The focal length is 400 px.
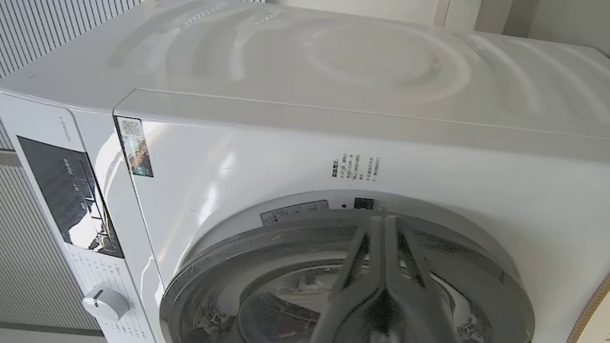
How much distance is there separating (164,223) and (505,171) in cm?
37.9

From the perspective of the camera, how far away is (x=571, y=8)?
2.731ft

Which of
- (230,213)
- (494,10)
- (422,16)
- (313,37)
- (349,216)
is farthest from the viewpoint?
(422,16)

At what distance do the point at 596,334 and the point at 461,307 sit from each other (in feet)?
0.82

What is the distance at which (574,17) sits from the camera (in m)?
0.82

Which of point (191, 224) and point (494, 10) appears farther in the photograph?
point (494, 10)

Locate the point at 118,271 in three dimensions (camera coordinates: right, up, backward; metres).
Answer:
(-0.234, -0.128, -0.529)

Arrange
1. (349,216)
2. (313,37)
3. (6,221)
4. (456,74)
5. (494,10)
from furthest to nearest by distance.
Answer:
(6,221) > (494,10) > (313,37) > (456,74) > (349,216)

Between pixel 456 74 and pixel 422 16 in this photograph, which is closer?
pixel 456 74

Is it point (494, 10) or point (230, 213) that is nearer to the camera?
point (230, 213)

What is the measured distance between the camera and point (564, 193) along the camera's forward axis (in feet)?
1.27

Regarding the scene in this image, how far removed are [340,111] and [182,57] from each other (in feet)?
0.73

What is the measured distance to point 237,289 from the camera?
1.572 ft

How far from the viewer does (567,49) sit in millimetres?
703

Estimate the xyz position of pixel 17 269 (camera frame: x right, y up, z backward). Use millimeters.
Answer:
(-1455, -503, -2177)

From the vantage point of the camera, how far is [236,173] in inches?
16.53

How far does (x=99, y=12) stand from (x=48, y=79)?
3.850 ft

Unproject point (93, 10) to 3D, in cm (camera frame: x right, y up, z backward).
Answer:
(-70.2, 53.7, -145.9)

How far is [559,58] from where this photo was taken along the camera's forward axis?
640 mm

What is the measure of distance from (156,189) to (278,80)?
18.2cm

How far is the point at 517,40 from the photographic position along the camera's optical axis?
72.2 cm

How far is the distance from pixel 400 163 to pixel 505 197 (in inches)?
5.02

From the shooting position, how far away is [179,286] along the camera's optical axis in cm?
45.0
